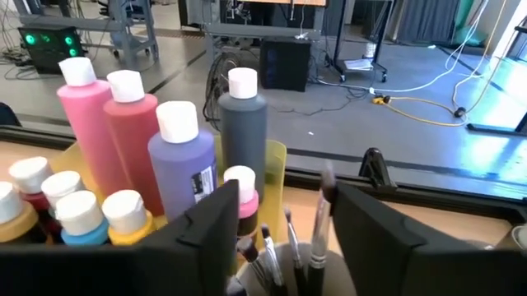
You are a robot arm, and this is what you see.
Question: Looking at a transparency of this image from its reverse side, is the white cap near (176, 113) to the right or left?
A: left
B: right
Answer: B

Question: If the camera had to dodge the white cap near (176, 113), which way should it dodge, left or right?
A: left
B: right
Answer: B

